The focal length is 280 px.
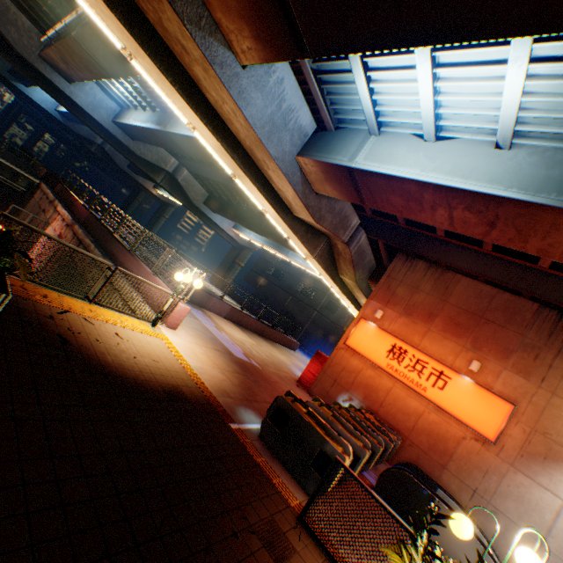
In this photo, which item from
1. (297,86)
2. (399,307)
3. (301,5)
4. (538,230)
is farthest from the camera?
(399,307)

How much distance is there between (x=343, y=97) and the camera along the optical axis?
28.3 feet

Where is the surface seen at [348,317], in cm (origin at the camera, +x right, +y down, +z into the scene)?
(988, 523, 4134)

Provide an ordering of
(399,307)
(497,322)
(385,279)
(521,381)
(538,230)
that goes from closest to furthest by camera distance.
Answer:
(538,230) < (521,381) < (497,322) < (399,307) < (385,279)

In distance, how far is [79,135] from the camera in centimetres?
4388

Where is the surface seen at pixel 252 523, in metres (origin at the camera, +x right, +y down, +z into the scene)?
(-0.41, 3.46, 4.02)

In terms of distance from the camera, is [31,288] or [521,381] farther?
[521,381]

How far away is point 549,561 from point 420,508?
18.4ft

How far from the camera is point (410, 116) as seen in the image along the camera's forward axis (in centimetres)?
796

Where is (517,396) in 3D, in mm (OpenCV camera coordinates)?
(8882, 4317, 10586)

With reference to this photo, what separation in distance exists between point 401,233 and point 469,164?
8.77 metres

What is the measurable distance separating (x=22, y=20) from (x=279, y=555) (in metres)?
30.7

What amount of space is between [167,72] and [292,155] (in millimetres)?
4476

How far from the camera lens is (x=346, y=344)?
46.8 feet

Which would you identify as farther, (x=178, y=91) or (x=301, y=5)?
(x=178, y=91)

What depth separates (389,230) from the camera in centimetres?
1599

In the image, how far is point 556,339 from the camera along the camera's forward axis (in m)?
10.7

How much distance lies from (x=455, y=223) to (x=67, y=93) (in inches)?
1103

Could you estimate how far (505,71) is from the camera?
5.71 meters

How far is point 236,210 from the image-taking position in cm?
2912

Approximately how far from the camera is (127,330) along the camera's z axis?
7348mm

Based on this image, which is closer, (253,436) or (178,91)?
(253,436)

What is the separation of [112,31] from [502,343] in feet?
54.8
